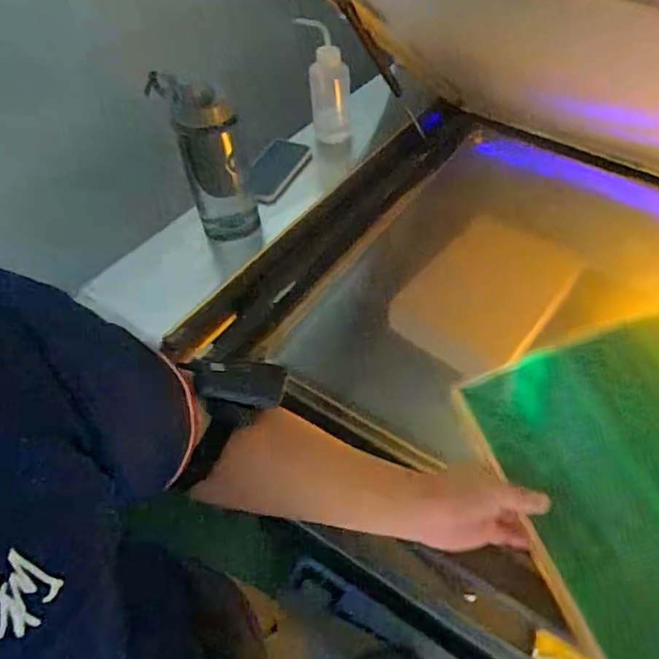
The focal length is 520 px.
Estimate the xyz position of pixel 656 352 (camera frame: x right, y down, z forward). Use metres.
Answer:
(0.406, 0.027, 0.591)

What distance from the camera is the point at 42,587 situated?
0.738 ft

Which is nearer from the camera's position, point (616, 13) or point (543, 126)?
point (616, 13)

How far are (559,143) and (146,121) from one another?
81.3 cm

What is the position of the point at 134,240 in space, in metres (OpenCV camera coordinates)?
(-0.303, -0.151, 0.894)

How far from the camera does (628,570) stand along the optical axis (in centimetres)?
55.3

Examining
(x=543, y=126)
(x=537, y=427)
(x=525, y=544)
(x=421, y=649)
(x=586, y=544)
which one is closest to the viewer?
(x=525, y=544)

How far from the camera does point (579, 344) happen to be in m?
0.64

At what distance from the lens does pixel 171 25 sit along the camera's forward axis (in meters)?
1.04

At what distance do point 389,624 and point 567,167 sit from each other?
1185 mm

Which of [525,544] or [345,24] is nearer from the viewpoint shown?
[525,544]

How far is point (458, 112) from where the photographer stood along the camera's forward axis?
42.42 inches

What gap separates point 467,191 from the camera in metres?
1.15

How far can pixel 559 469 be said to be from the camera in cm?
63.7

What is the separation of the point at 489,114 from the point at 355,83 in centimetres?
30.4

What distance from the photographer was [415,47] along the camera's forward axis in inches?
32.06

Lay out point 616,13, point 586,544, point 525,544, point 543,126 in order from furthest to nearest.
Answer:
point 543,126, point 616,13, point 586,544, point 525,544

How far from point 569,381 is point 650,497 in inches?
6.24

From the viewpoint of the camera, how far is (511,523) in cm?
51.1

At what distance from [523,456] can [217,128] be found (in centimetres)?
59.1

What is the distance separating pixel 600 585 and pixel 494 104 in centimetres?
89.1

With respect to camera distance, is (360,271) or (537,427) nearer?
(537,427)

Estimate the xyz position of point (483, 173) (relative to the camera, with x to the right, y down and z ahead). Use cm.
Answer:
(35.8, -36.0, 111.7)
